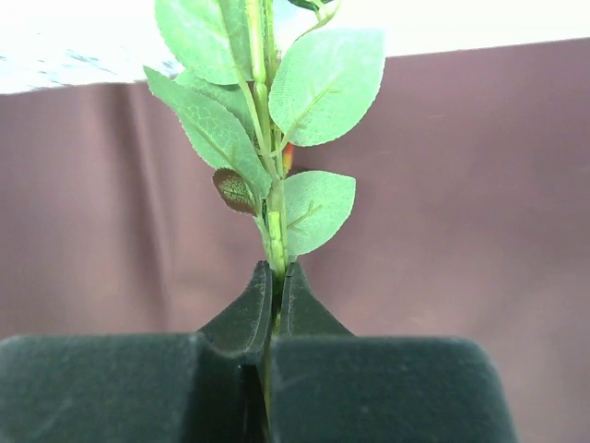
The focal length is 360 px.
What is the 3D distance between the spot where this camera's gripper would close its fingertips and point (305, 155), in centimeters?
6.6

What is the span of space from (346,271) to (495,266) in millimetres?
84

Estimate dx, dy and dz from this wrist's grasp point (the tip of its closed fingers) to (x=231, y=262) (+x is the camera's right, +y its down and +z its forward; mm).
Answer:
(-29, 1, 45)

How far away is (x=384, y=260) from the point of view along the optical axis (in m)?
0.197

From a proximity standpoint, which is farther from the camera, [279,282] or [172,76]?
[172,76]

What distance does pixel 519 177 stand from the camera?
191mm

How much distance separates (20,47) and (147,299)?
0.137 metres

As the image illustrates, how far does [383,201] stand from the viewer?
0.626 ft

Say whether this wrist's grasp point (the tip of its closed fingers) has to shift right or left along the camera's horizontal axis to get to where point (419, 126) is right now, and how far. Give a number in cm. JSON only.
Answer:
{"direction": "right", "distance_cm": 6.9}

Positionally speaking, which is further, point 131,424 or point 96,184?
point 96,184

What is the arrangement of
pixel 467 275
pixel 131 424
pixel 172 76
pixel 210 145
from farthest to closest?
pixel 467 275 > pixel 172 76 > pixel 210 145 > pixel 131 424

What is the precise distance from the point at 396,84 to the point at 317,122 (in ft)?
0.272

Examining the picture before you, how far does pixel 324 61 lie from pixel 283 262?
70 millimetres

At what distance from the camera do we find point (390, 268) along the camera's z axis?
0.648 ft

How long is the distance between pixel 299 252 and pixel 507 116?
13.3 cm

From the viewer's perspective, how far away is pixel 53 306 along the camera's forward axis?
0.194 m

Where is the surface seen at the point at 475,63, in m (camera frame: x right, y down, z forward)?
(0.089, -0.080, 0.180)

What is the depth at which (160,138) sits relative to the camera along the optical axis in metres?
0.181

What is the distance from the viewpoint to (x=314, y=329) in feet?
0.266

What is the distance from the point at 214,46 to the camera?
0.117m

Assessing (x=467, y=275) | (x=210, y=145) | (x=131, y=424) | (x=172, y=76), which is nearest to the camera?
(x=131, y=424)

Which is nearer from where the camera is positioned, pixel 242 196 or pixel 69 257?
pixel 242 196

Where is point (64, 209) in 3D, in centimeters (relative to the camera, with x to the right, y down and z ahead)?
(-12.1, -0.7, 18.5)

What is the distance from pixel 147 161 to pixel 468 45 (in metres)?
0.171

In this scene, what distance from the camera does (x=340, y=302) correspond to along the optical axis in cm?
20.0

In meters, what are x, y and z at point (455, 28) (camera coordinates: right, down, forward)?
(0.078, -0.096, 0.176)

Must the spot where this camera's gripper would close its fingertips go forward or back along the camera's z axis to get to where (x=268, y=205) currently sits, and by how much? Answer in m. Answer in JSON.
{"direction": "back", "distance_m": 0.019}
